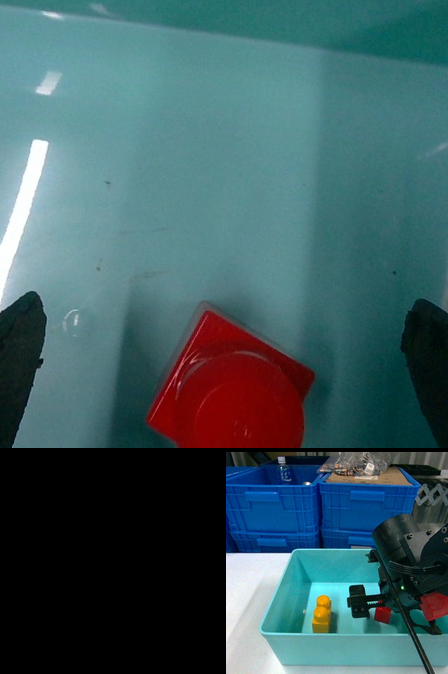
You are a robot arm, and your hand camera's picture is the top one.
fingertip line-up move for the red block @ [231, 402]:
right by 0.1 centimetres; down by 0.5 centimetres
